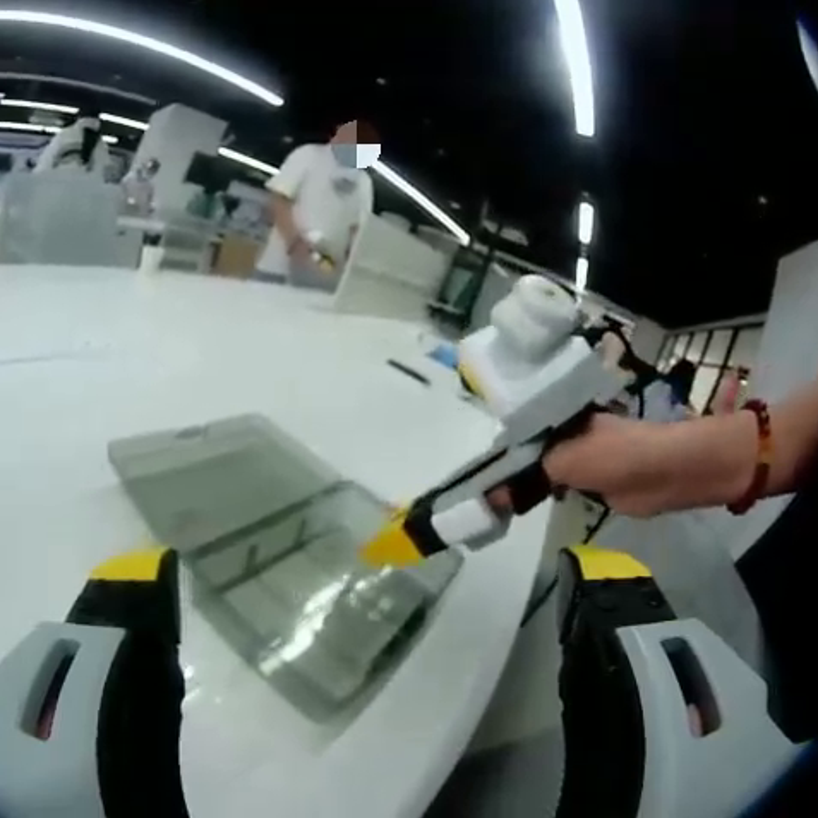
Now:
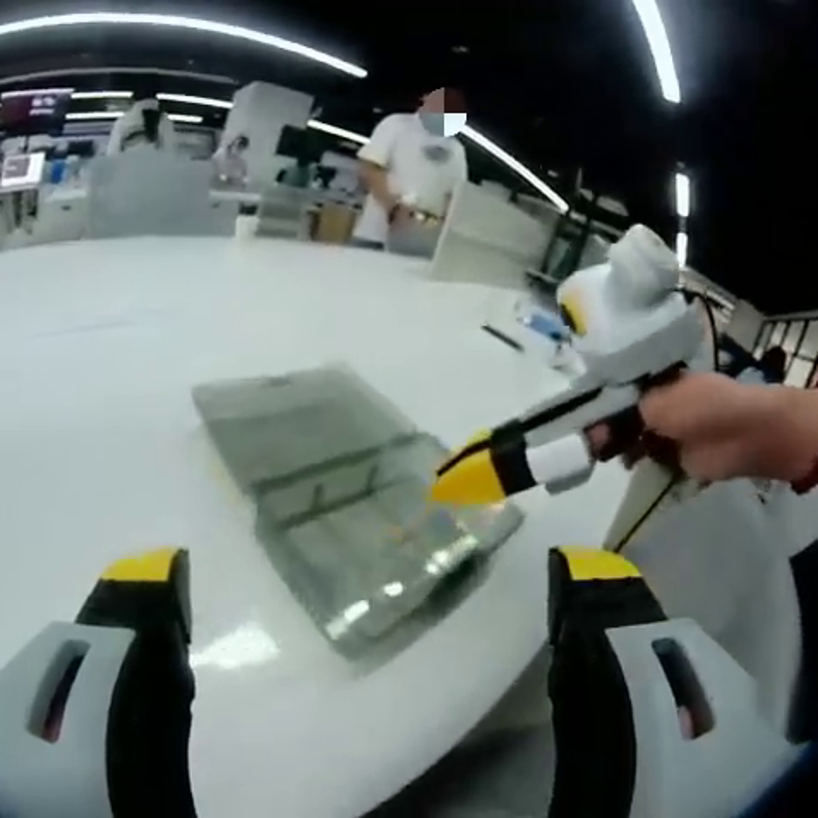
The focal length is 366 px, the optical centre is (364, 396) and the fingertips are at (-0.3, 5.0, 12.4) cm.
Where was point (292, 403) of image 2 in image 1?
[209, 455]
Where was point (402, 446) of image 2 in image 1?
[327, 496]
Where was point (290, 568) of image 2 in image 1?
[235, 634]
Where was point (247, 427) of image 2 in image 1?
[168, 484]
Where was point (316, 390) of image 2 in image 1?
[231, 440]
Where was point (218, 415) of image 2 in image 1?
[136, 473]
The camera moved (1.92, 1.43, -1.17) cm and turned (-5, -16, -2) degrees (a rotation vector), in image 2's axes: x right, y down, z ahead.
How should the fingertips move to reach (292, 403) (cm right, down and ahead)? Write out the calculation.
In image 1: (209, 455)
Lens distortion: too large to triangulate
Estimated depth ~ 34.9 cm
Right of the camera ~ -7.0 cm
Down from the camera ~ 0.8 cm
Offset = (right, down, depth) - fingertips = (-7.0, 0.8, 34.9) - (-0.3, 5.0, 12.4) = (-6.7, -4.2, 22.5) cm
Between the fingers? no
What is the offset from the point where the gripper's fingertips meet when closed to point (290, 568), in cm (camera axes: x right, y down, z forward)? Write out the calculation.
In image 1: (235, 634)
Lens distortion: too large to triangulate
Estimated depth ~ 18.8 cm
Right of the camera ~ -4.2 cm
Down from the camera ~ 9.8 cm
Offset = (right, down, depth) - fingertips = (-4.2, 9.8, 18.8) - (-0.3, 5.0, 12.4) = (-3.9, 4.8, 6.4) cm
Between the fingers? no
